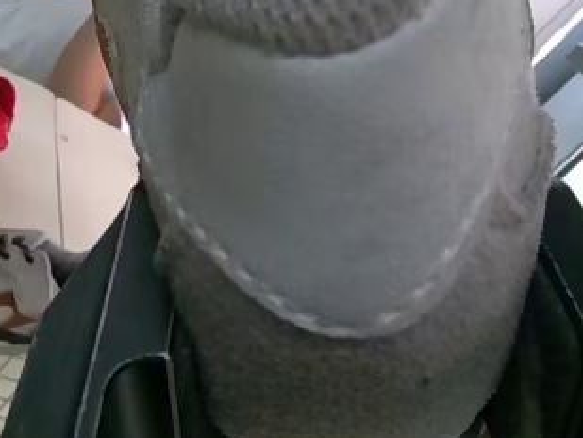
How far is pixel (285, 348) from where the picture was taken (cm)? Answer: 6.4 centimeters.
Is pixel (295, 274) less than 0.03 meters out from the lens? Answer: No.
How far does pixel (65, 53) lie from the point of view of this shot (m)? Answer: 0.906 meters.
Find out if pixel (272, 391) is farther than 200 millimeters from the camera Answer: No.
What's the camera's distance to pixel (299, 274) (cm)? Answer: 6.1 centimeters.
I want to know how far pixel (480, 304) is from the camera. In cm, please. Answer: 6.6 centimeters.
